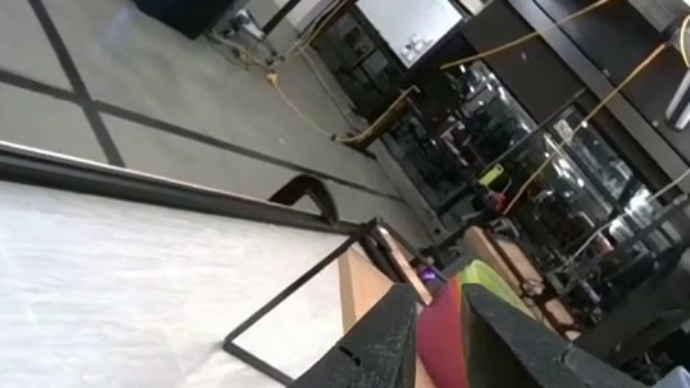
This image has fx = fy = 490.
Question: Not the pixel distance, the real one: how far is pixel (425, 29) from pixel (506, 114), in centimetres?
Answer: Around 100.5cm.

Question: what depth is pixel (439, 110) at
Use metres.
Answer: It's roughly 4.167m from the lens.

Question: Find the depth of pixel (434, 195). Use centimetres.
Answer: I'd say 417.0cm.

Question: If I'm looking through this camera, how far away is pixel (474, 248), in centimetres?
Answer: Roughly 191.8cm.

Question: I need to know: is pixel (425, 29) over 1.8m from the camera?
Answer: Yes.

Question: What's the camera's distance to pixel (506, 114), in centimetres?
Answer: The camera is 403.5cm from pixel (506, 114).

